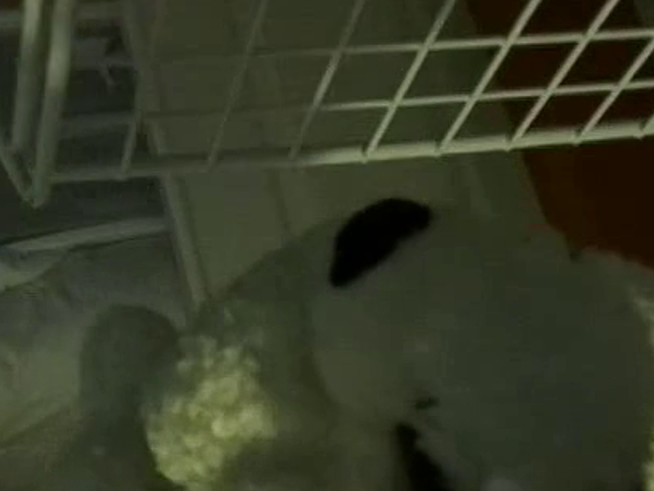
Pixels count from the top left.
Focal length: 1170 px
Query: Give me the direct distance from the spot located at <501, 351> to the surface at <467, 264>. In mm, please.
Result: 15 mm
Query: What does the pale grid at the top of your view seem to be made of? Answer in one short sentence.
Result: It seems to be made of light-coloured wire.
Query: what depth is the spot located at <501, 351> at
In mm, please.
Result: 156 mm
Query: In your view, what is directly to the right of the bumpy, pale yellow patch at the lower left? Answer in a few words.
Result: a large, pale greyish shape with black patches
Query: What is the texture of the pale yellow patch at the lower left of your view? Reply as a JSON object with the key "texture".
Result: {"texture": "bumpy"}
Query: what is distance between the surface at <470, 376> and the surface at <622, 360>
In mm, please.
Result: 21 mm
